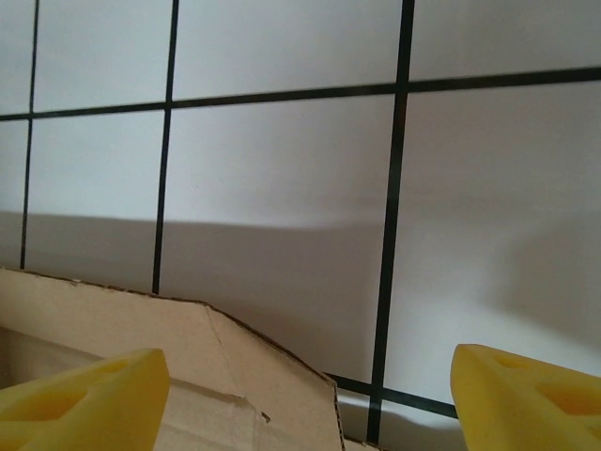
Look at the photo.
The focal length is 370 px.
[INFO] less depth (the spot at (263, 152) vs the spot at (455, 33)): the spot at (455, 33)
[INFO] depth reading for the spot at (545, 23): 10.3 centimetres
[INFO] the spot at (74, 268) depth value: 18.6 centimetres
[INFO] distance from camera to the spot at (360, 392): 12.5 centimetres
[INFO] the spot at (522, 203) distance from lens: 10.5 centimetres
[INFO] d(the spot at (522, 203), the spot at (545, 23)): 5.1 centimetres
[INFO] the spot at (426, 68) range from camera: 11.6 centimetres
